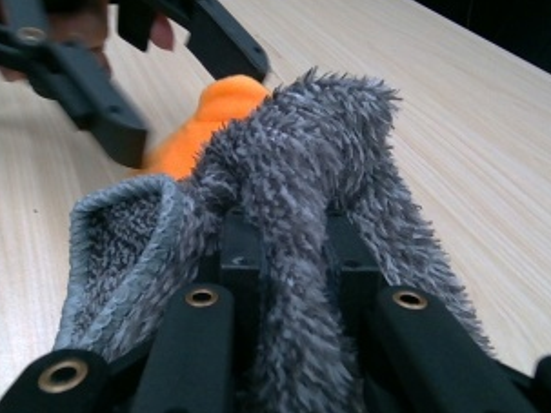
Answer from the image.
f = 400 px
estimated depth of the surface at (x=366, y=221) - 4 in.
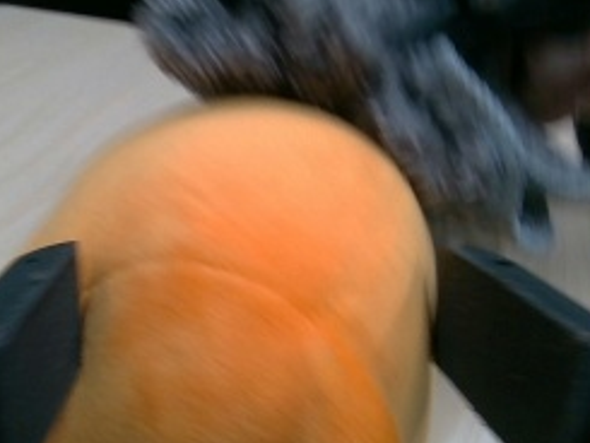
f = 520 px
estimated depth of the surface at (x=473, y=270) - 4 in.
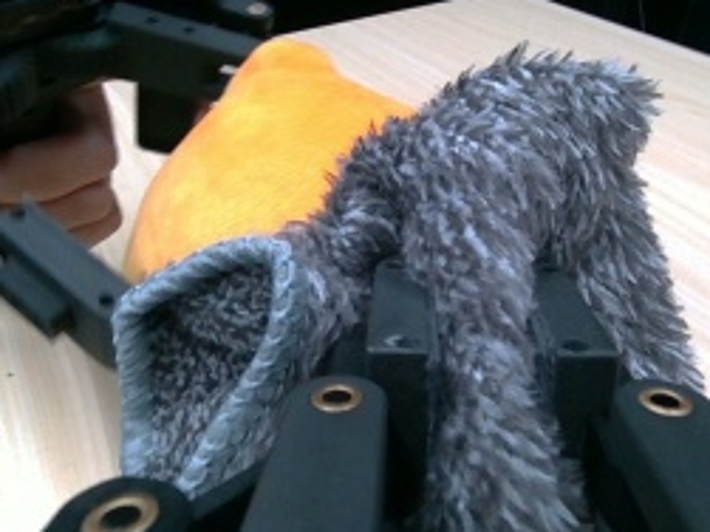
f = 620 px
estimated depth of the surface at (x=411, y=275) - 3 in.
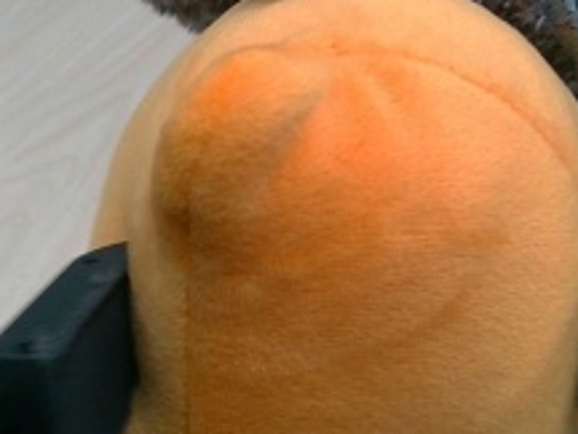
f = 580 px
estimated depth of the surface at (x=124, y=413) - 3 in.
